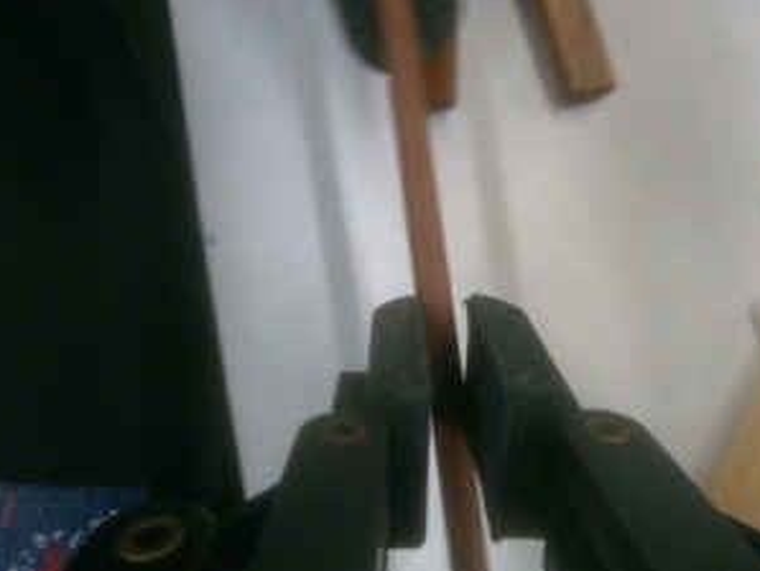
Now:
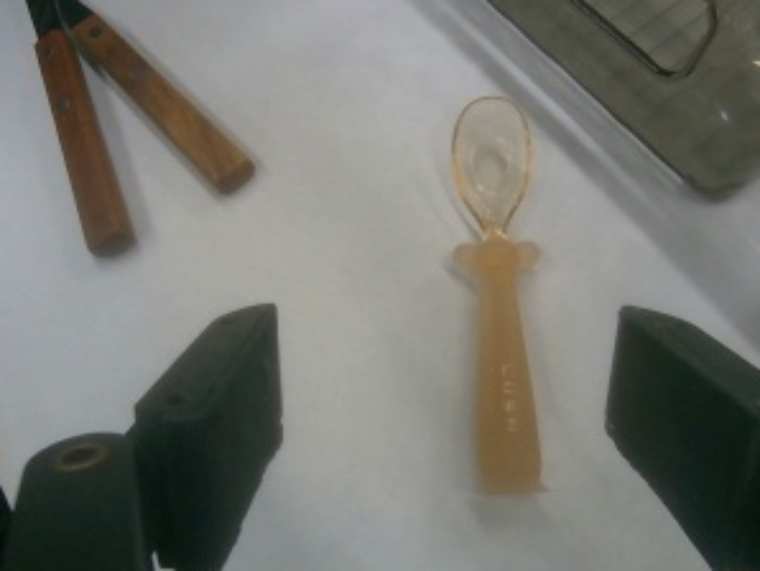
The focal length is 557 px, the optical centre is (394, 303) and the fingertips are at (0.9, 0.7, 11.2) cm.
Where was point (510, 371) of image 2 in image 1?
out of view
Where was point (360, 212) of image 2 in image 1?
[693, 204]
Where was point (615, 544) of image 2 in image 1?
out of view
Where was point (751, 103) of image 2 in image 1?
out of view
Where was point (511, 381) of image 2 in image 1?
out of view
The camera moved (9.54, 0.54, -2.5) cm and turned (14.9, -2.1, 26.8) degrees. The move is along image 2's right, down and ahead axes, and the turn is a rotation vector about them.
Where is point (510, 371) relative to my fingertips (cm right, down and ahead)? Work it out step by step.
Match in image 1: out of view, so can't triangulate
Depth ≈ 16.1 cm
Right of the camera = (x − centre x) × depth ÷ focal length = (510 − 394) × 16.1 ÷ 557 = 3.4 cm
Down from the camera = (y − centre y) × depth ÷ focal length = (371 − 303) × 16.1 ÷ 557 = 2.0 cm
From the fingertips = (right, down, depth) − fingertips = (3.4, 2.0, 16.1) − (0.9, 0.7, 11.2) = (2.5, 1.3, 4.9) cm
Between the fingers? no
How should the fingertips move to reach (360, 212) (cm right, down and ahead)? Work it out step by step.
Match in image 1: (693, 204)
Lens distortion: small
Without the rotation = (693, 204) rotated by (-14.9, 2.1, -26.8) degrees = (663, 219)
Parallax in x = 663 − 360 = 303 px
Pixels from centre = 663 − 394 = 269 px
Depth = (focal length × move right − pixels from centre × move ahead) ÷ parallax = (557 × 9.54 − 269 × (-2.5)) ÷ 303 = (5313.78 − (-672.5)) ÷ 303 = 5986.28 ÷ 303 = 19.8 cm
Right of the camera = (x − centre x) × depth ÷ focal length = (360 − 394) × 19.8 ÷ 557 = -1.2 cm
Down from the camera = (y − centre y) × depth ÷ focal length = (212 − 303) × 19.8 ÷ 557 = -3.2 cm
From the fingertips = (right, down, depth) − fingertips = (-1.2, -3.2, 19.8) − (0.9, 0.7, 11.2) = (-2.1, -3.9, 8.6) cm
Between the fingers? no
